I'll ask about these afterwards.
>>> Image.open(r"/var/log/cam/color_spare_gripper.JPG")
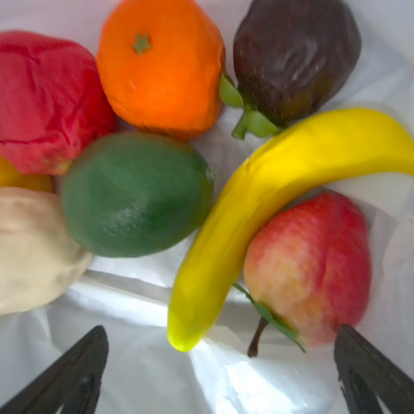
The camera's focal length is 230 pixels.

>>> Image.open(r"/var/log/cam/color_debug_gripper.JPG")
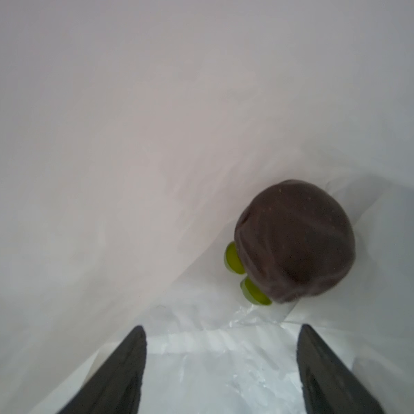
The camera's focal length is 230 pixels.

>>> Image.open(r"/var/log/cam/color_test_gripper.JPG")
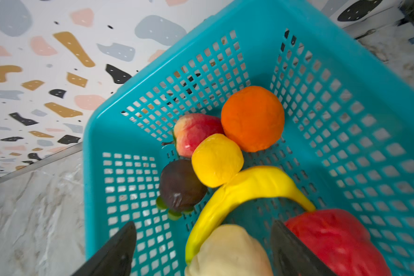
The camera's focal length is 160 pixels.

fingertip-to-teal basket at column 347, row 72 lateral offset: Right: 0.098 meters.
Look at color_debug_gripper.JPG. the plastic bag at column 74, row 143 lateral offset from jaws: Left: 0.177 meters.
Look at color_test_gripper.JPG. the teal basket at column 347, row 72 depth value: 0.106 meters.
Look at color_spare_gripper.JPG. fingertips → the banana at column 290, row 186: 0.076 meters.
